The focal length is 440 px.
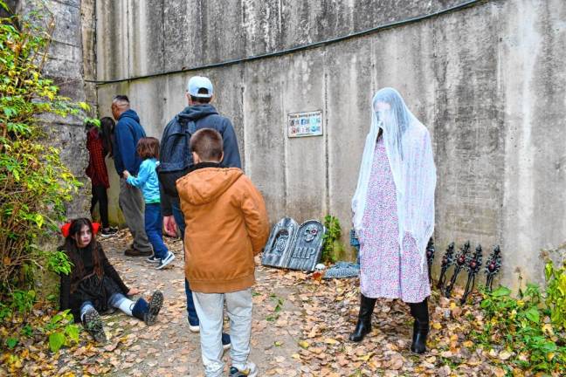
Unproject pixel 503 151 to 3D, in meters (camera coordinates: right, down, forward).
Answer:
(2.16, -0.36, 4.30)

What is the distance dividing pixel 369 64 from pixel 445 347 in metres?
3.33

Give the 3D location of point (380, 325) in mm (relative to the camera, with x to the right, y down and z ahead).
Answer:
(926, 1300, 4188)

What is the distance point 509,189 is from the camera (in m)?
4.28

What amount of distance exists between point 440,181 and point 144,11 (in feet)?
19.9

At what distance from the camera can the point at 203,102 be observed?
3.68m

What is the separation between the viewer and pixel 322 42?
5.82 metres

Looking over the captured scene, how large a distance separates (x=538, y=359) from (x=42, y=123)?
4913 mm

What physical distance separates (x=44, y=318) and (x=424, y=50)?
477 centimetres

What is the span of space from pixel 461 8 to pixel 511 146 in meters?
1.53

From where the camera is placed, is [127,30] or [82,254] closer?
[82,254]

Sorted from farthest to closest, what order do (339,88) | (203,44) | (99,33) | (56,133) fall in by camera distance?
1. (99,33)
2. (203,44)
3. (339,88)
4. (56,133)

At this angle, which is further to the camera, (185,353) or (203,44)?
(203,44)

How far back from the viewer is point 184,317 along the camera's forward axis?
439 centimetres

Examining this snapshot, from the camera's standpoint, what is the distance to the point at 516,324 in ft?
12.7

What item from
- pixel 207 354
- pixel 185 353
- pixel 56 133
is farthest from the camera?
pixel 56 133

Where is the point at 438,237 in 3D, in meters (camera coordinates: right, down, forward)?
(1.71, 0.54, 4.85)

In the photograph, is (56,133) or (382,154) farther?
(56,133)

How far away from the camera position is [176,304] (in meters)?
4.71

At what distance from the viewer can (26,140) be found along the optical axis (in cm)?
394

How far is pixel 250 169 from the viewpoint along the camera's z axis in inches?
266

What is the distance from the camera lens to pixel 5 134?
3.55 metres

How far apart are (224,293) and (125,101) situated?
478 centimetres
